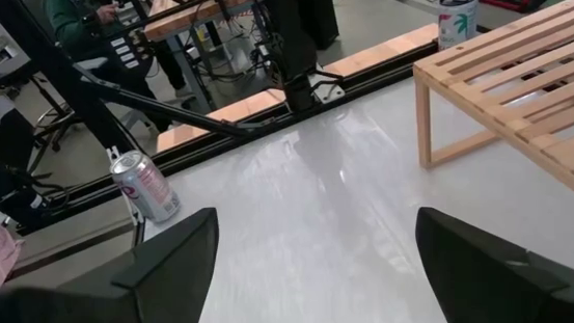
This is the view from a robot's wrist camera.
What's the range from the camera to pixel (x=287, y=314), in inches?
15.9
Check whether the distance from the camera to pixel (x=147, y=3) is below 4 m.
yes
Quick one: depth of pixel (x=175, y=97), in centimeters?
259.8
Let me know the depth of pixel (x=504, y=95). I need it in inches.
12.7
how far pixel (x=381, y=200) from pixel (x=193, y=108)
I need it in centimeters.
209.9
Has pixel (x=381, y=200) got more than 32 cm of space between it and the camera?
yes
